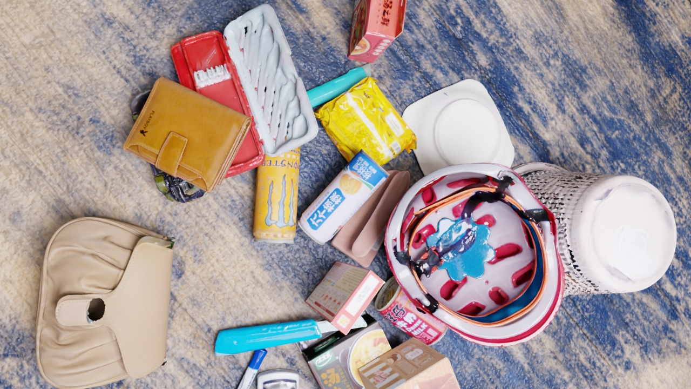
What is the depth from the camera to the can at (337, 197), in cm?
67.8
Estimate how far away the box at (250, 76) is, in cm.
65.0
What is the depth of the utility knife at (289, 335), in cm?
67.3
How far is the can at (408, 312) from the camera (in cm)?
71.2
